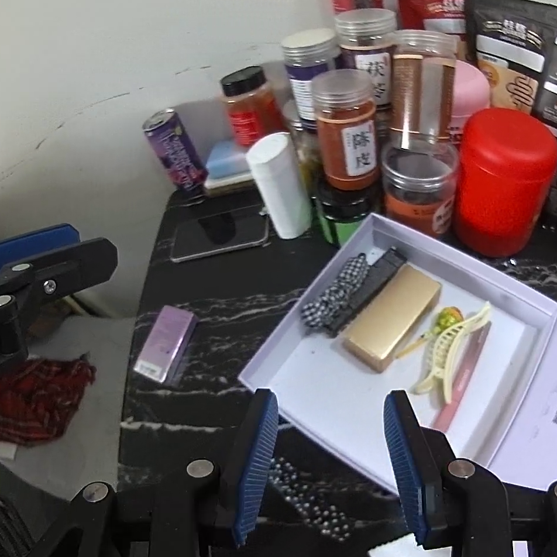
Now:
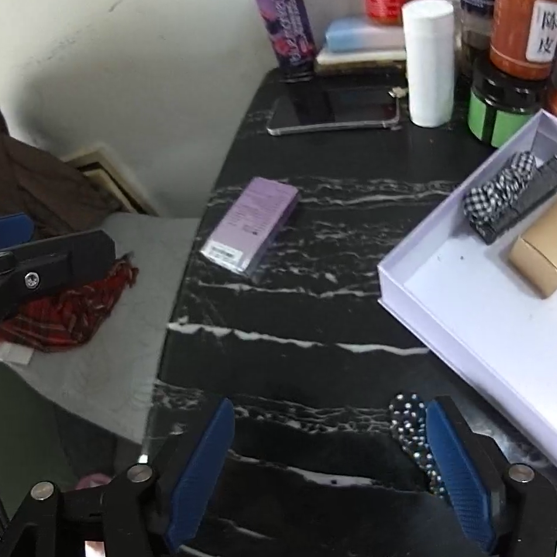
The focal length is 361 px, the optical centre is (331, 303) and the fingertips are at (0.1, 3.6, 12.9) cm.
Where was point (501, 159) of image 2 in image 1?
[330, 271]
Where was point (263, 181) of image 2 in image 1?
[170, 309]
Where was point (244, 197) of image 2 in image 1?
[158, 323]
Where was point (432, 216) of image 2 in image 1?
[279, 327]
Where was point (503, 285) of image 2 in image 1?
[345, 368]
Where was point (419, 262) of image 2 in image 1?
[280, 362]
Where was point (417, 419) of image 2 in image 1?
[283, 474]
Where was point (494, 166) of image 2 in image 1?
[326, 279]
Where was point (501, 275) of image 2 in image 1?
[343, 361]
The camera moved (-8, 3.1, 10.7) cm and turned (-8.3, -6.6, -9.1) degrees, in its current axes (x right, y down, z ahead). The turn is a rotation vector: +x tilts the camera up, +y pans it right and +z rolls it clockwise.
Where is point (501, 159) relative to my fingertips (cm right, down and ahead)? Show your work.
Same point in image 1: (330, 271)
Lens distortion: too large to triangulate
Depth by eye ≈ 24.0 cm
Right of the camera ≈ 13.1 cm
Down from the camera ≈ -11.1 cm
Offset = (right, down, depth) − fingertips = (13.1, -11.1, 24.0) − (0.1, 3.6, 12.9) = (13.0, -14.7, 11.1) cm
Between the fingers? no
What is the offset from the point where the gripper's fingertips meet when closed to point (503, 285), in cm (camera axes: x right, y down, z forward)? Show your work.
Same point in image 1: (345, 368)
Lens distortion: too large to triangulate
Depth by eye ≈ 24.7 cm
Right of the camera ≈ 12.8 cm
Down from the camera ≈ -1.3 cm
Offset = (right, down, depth) − fingertips = (12.8, -1.3, 24.7) − (0.1, 3.6, 12.9) = (12.7, -4.9, 11.8) cm
Between the fingers? no
